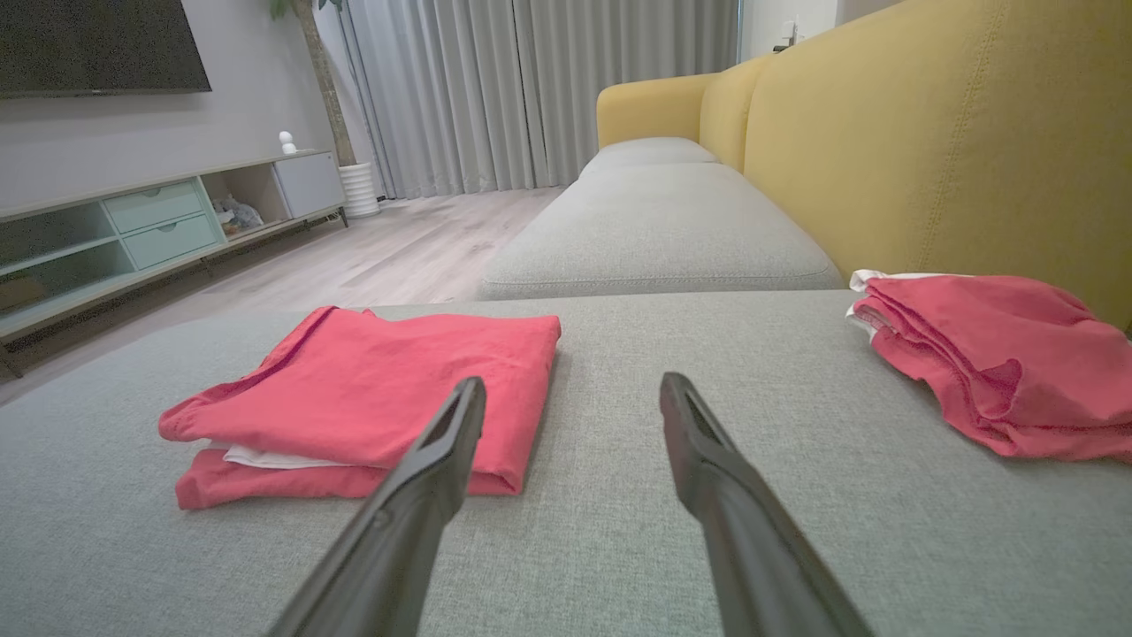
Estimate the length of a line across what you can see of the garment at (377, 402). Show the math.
Physical span ≈ 22.4 cm
Opposite edges: (166, 412), (545, 395)
Apparent span = √((545 - 166)² + (412 - 395)²) = 379 px
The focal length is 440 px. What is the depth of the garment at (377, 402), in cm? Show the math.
Distance = focal length × physical span / apparent span = 440 × 22.4 / 379 = 26.0 cm
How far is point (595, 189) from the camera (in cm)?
109.1
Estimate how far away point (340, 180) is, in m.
2.869
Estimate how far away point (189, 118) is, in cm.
218.1
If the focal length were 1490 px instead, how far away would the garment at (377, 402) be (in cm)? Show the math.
Distance = focal length × physical span / apparent span = 1490 × 22.4 / 379 = 88.1 cm
